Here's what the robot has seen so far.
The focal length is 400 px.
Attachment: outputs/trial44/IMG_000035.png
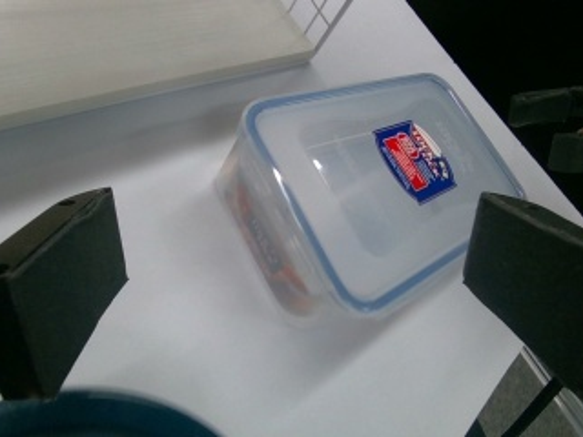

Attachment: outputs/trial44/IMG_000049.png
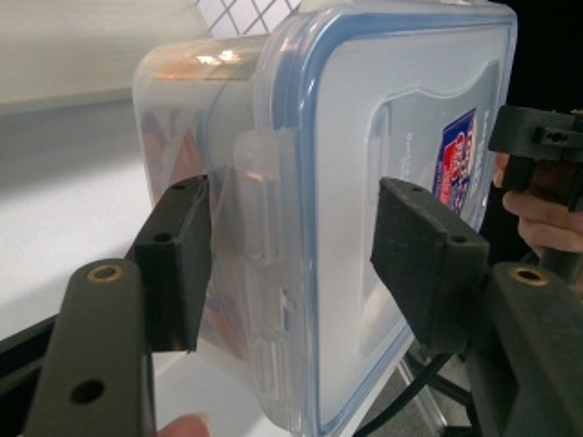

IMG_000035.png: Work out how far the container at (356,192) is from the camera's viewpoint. Roughly 20.9 centimetres.
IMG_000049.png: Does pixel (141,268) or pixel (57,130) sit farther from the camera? Pixel (57,130) sits farther back.
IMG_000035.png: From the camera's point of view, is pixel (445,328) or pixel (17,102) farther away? Pixel (445,328) is further away.
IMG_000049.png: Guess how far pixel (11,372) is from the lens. I'd say 6.3 centimetres.
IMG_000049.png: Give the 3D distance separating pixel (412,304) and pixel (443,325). Around 0.8 centimetres, point to point.
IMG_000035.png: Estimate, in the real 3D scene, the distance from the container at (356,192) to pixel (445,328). About 15.0 centimetres.
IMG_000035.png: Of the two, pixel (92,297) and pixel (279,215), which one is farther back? I'd go with pixel (279,215).
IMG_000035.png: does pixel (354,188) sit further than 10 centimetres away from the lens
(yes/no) Yes
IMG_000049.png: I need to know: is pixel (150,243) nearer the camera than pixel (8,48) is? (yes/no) Yes
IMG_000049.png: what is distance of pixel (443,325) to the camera Estimated at 8.4 centimetres.
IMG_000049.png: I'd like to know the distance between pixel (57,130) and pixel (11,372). About 20.3 centimetres apart.
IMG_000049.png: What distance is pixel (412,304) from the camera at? Maybe 9.0 centimetres.
